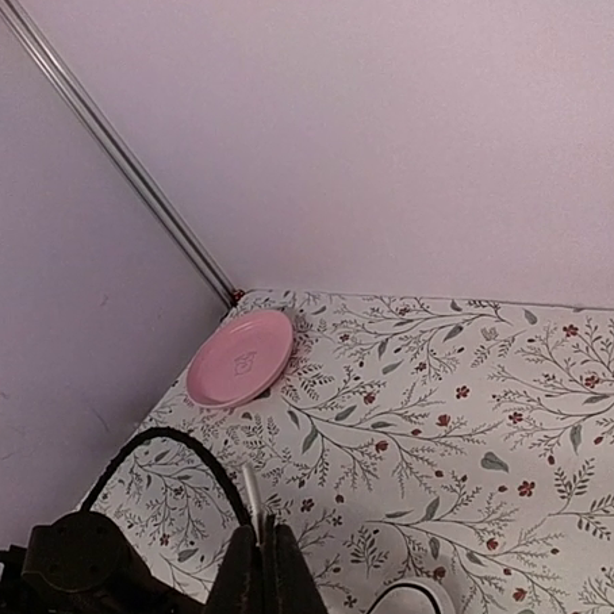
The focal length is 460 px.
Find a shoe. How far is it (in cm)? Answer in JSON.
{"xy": [413, 606], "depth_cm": 29.5}
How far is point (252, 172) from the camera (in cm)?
64.1
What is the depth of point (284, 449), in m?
0.556
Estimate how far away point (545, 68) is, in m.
0.299
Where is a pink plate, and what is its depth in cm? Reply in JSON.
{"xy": [238, 363], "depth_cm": 73.7}
